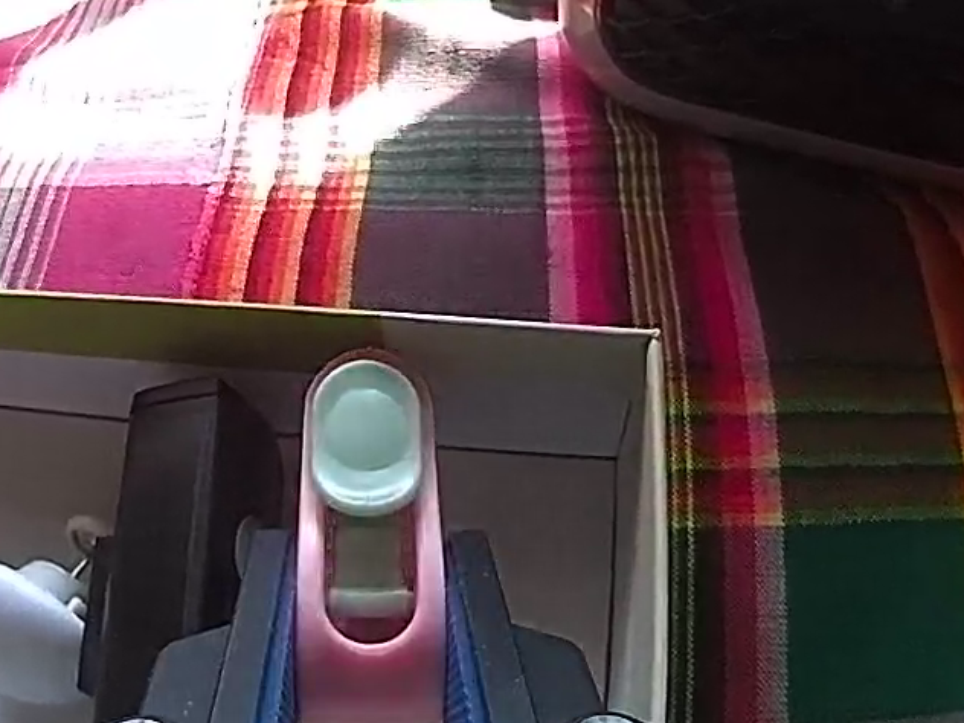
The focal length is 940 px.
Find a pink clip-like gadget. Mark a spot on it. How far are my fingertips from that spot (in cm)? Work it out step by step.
Where the fingertips would meet: at (366, 583), depth ≈ 12.9 cm
Pink clip-like gadget: at (368, 496), depth ≈ 11.5 cm
Ahead = object depth - fingertip depth = 11.5 - 12.9 = -1.4 cm
Right of the fingertips ≈ 0.0 cm
Down from the fingertips ≈ -1.5 cm
Total distance = √(ahead² + right² + down²) = √((-1.4)² + 0.0² + (-1.5)²) = 2.1 cm
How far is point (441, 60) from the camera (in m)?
0.21
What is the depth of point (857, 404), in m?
0.15
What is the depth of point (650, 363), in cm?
11.8
